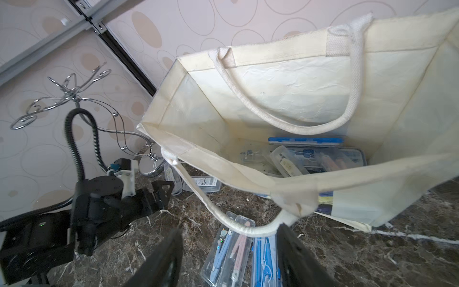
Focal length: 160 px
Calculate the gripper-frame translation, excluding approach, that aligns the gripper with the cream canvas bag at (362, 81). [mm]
right 160mm and up 63mm

